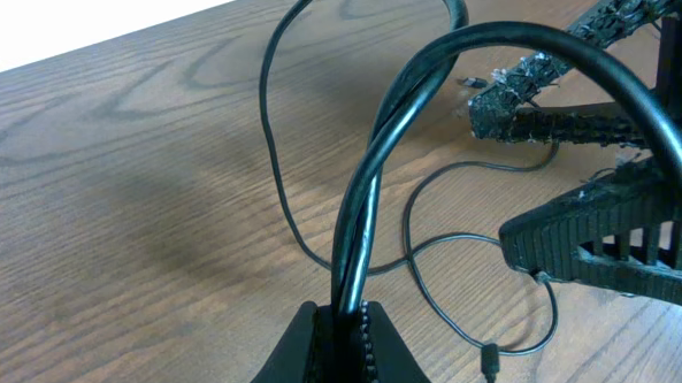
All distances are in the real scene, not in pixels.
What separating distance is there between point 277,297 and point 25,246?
22.0 cm

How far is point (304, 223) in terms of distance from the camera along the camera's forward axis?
0.371 metres

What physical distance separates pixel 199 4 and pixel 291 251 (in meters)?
0.352

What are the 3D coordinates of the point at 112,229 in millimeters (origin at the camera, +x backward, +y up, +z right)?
(-337, -34, -208)

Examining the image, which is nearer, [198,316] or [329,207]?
[198,316]

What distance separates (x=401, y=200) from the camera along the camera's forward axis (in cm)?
40.3

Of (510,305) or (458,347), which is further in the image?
(510,305)

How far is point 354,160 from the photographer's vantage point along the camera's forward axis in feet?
1.366

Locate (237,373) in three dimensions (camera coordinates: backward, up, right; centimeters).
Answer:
(-30.2, -14.7, -8.4)

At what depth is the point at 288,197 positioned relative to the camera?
382mm

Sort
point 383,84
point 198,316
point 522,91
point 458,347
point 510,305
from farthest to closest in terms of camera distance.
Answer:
1. point 383,84
2. point 510,305
3. point 458,347
4. point 198,316
5. point 522,91

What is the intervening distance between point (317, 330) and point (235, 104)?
0.384 metres

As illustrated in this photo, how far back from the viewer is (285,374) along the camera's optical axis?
6.1cm

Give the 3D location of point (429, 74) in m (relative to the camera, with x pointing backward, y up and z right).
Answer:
(-0.086, 0.027, 0.020)

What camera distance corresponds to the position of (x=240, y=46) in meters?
0.466

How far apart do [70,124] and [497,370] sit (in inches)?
18.87

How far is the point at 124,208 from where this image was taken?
1.141 ft

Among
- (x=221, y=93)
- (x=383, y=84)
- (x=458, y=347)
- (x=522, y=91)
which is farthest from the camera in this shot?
(x=383, y=84)

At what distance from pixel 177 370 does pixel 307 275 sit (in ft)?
0.425

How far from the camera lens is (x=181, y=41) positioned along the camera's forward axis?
17.88 inches

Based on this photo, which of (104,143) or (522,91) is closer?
(522,91)

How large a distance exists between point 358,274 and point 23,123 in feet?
1.432

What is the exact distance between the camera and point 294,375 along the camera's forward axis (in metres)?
0.060
